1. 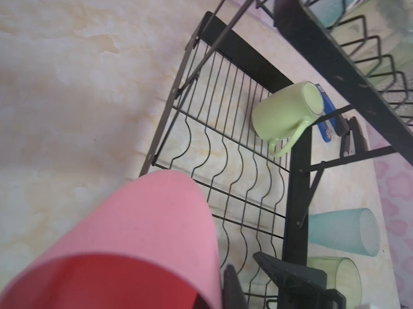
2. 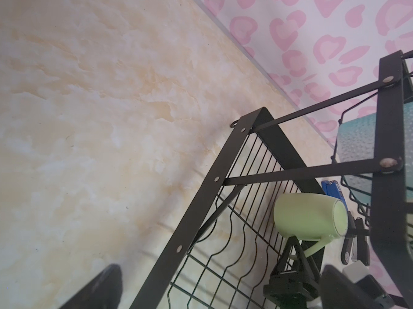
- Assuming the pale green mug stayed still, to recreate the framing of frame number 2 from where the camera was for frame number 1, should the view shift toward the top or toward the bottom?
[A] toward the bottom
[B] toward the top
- B
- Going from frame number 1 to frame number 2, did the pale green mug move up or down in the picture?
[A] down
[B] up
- A
